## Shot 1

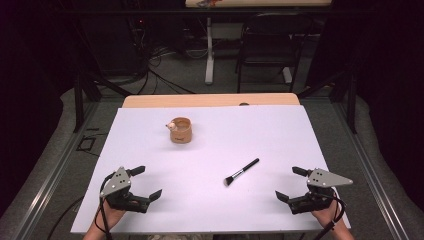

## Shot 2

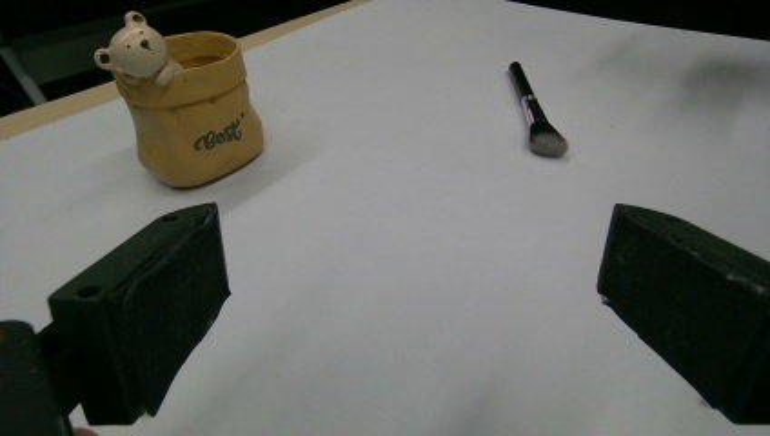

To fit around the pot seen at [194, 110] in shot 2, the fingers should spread 74 mm.
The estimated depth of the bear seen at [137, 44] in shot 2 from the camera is 200 mm.
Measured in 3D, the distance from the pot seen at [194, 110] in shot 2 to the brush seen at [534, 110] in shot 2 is 249 mm.
